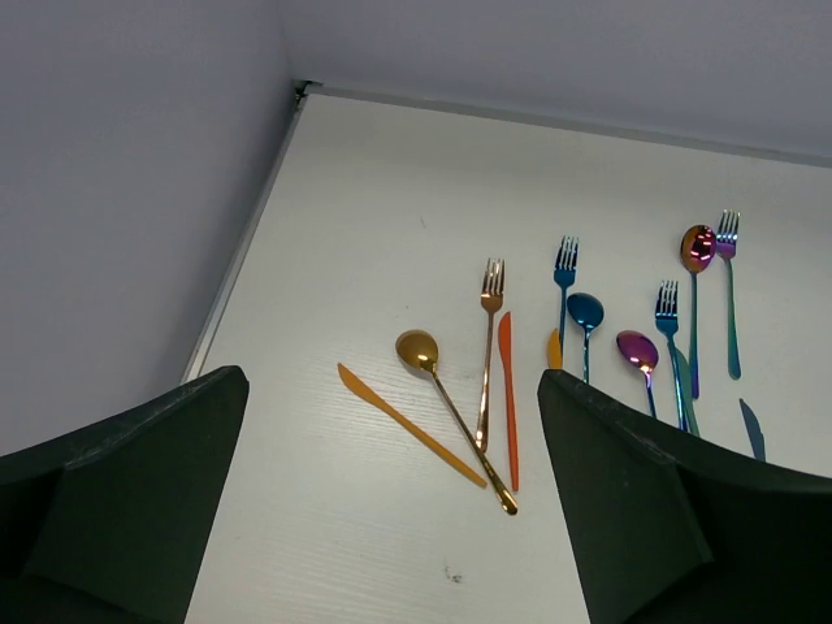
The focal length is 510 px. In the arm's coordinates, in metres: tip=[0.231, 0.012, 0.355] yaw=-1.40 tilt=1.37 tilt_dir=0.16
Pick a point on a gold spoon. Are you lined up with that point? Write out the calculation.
Gold spoon: at (417, 350)
Where the gripper would land if it went straight down: (400, 518)
Gap right in the picture ≈ 0.017 m
Gap up in the picture ≈ 0.161 m
Picture right, in the arm's axes = (cos(yaw), sin(yaw)) = (cos(-1.40), sin(-1.40)) = (0.170, -0.985)
Picture up, in the arm's axes = (-sin(yaw), cos(yaw)) = (0.985, 0.170)
Move = gap right * picture right + gap up * picture up = 0.017 * (0.170, -0.985) + 0.161 * (0.985, 0.170) = (0.161, 0.011) m
Target = tip + move = (0.231, 0.012) + (0.161, 0.011) = (0.392, 0.023) m
Length of the move = sqrt(0.161^2 + 0.011^2) = 0.161 m
Lined up (within 0.02 m)? 0.161 >= 0.02, so no
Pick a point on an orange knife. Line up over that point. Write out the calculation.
Orange knife: at (503, 332)
Where the gripper would land if it went straight down: (400, 518)
Gap right in the picture ≈ 0.108 m
Gap up in the picture ≈ 0.185 m
Picture right, in the arm's axes = (cos(yaw), sin(yaw)) = (cos(-1.40), sin(-1.40)) = (0.170, -0.985)
Picture up, in the arm's axes = (-sin(yaw), cos(yaw)) = (0.985, 0.170)
Move = gap right * picture right + gap up * picture up = 0.108 * (0.170, -0.985) + 0.185 * (0.985, 0.170) = (0.201, -0.075) m
Target = tip + move = (0.231, 0.012) + (0.201, -0.075) = (0.432, -0.063) m
Length of the move = sqrt(0.201^2 + (-0.075)^2) = 0.215 m
Lined up before the move (within 0.02 m)? 0.215 >= 0.02, so no
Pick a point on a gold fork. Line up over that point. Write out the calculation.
Gold fork: at (495, 269)
Where the gripper would land if it went straight down: (400, 518)
Gap right in the picture ≈ 0.104 m
Gap up in the picture ≈ 0.259 m
Picture right, in the arm's axes = (cos(yaw), sin(yaw)) = (cos(-1.40), sin(-1.40)) = (0.170, -0.985)
Picture up, in the arm's axes = (-sin(yaw), cos(yaw)) = (0.985, 0.170)
Move = gap right * picture right + gap up * picture up = 0.104 * (0.170, -0.985) + 0.259 * (0.985, 0.170) = (0.273, -0.058) m
Target = tip + move = (0.231, 0.012) + (0.273, -0.058) = (0.504, -0.046) m
Length of the move = sqrt(0.273^2 + (-0.058)^2) = 0.279 m
Lined up before the move (within 0.02 m)? 0.279 >= 0.02, so no
